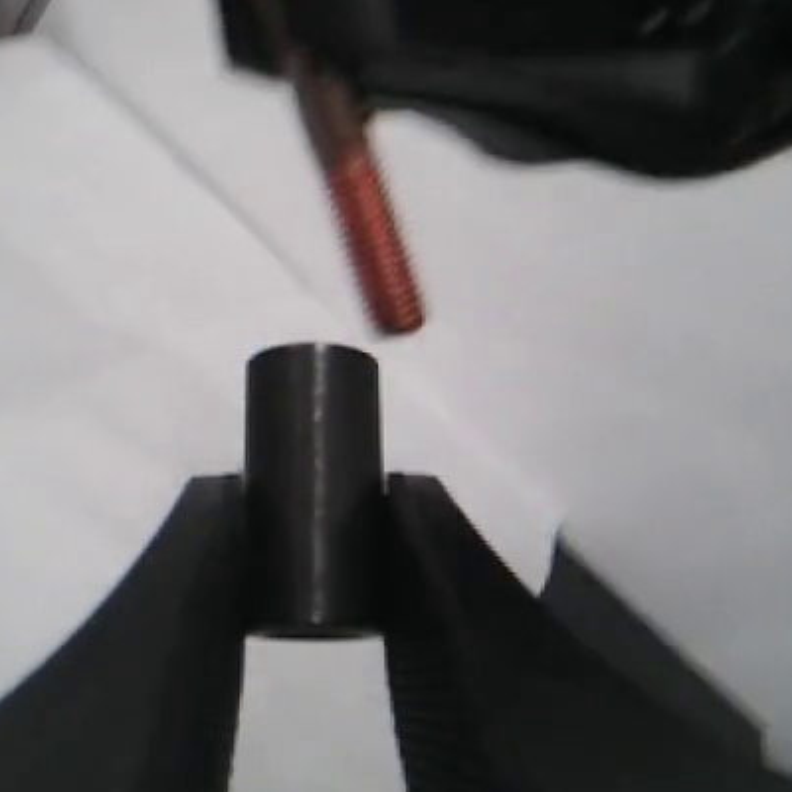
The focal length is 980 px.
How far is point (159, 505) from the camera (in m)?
0.525
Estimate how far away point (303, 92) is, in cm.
13.4
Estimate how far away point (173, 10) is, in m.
0.815
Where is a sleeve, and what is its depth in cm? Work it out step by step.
Position in the image: (313, 418)
Edges: (313, 343), (313, 638)
Apparent size = 638 − 343 = 295 px
Actual size ≈ 3.4 cm
Distance from the camera = focal length × actual size ÷ apparent size = 980 × 3.4 ÷ 295 = 11.3 cm
